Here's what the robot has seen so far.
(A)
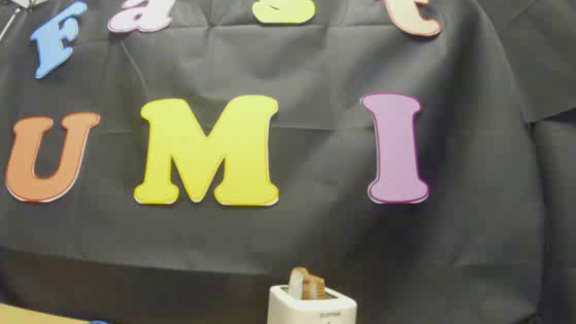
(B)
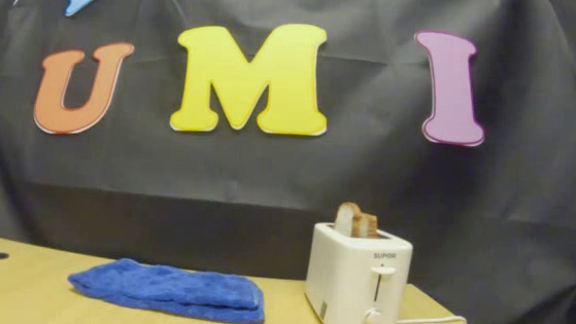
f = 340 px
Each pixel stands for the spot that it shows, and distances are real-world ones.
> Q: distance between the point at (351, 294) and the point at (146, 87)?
around 67.8 centimetres
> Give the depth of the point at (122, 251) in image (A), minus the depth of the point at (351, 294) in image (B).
23.4 centimetres
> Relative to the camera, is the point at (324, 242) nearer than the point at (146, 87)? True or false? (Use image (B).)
true
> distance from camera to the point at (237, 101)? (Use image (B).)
around 71.2 centimetres
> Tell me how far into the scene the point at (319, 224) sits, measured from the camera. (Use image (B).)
around 62.3 centimetres
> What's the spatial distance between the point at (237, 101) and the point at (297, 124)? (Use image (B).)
around 14.5 centimetres
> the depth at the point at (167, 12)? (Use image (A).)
around 91.4 centimetres
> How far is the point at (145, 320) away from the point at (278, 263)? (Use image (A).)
around 36.1 centimetres
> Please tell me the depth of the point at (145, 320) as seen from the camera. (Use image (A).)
around 63.7 centimetres
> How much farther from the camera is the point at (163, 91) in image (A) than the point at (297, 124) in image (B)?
12.1 centimetres
